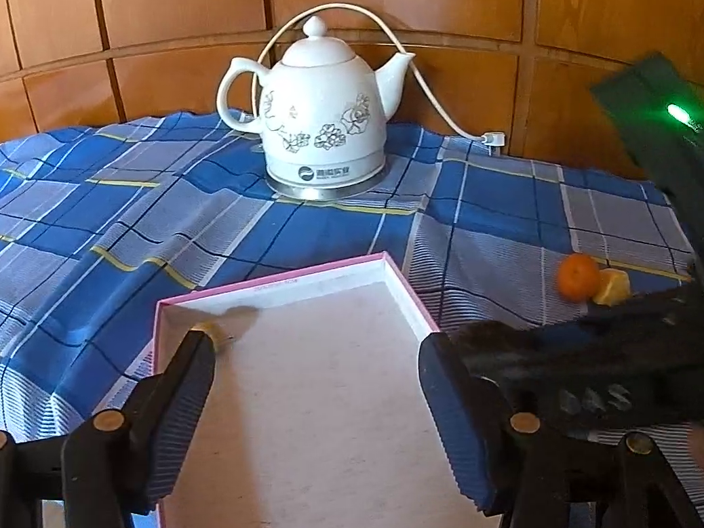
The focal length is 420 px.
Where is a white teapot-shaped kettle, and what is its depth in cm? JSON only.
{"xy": [323, 112], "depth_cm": 42.6}
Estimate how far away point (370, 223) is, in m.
0.424
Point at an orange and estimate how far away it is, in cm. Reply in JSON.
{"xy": [580, 274], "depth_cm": 30.1}
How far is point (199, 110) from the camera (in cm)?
74.3
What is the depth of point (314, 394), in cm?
26.1
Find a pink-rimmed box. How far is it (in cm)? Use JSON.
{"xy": [316, 510], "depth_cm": 19.5}
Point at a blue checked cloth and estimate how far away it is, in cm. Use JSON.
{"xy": [30, 280], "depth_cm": 38.7}
